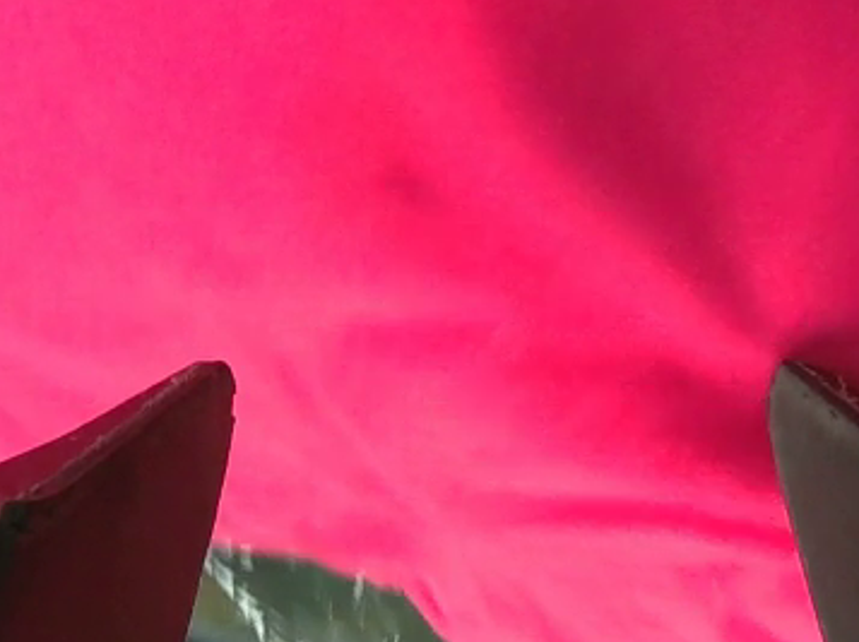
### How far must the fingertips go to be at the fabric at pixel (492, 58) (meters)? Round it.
Around 0.05m to the fabric at pixel (492, 58).

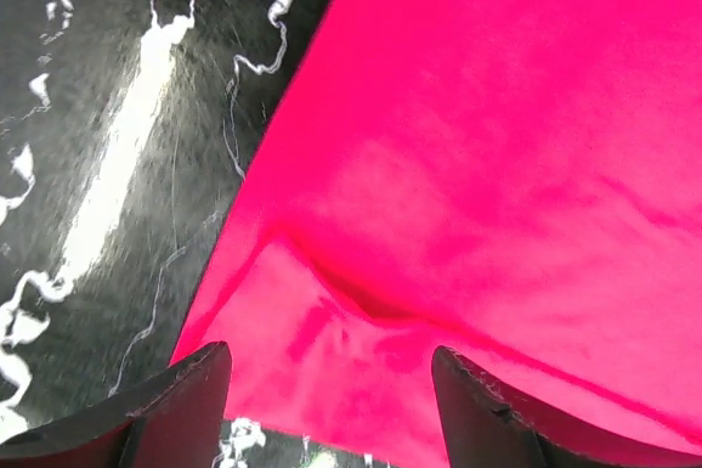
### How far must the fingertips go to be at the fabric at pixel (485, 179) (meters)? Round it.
Around 0.14m to the fabric at pixel (485, 179).

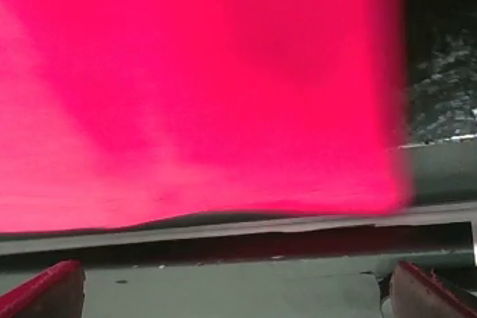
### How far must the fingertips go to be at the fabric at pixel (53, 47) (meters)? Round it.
Around 0.08m to the fabric at pixel (53, 47).

